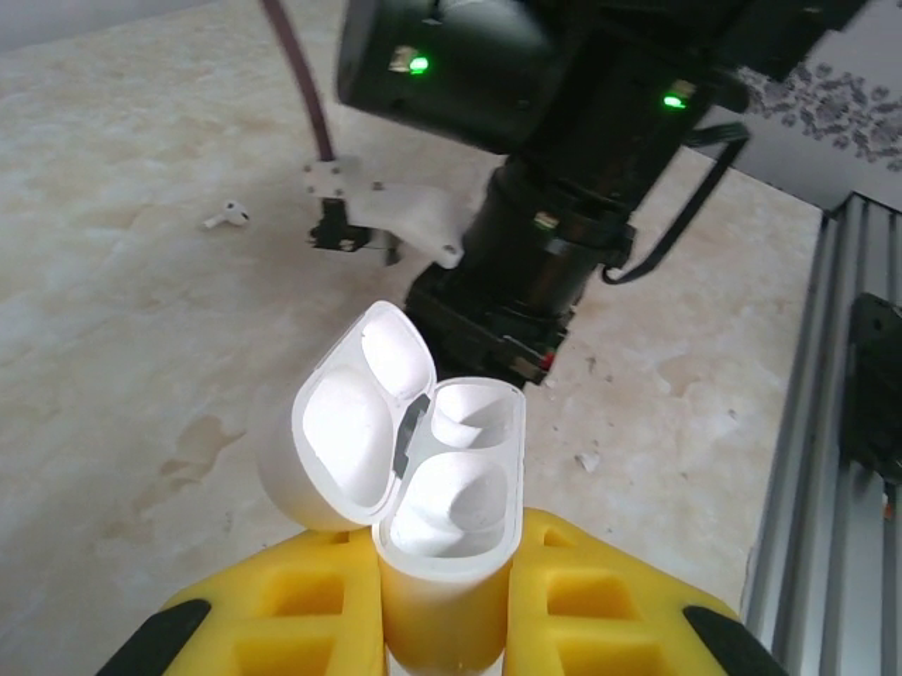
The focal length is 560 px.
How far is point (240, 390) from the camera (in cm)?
31.2
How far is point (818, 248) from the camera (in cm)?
55.2
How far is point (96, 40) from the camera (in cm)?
53.3
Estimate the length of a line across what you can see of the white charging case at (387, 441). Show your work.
Actual size ≈ 3.7 cm
Opposite edges: (304, 385), (521, 532)
Apparent size = √((521 − 304)² + (532 − 385)²) = 262 px
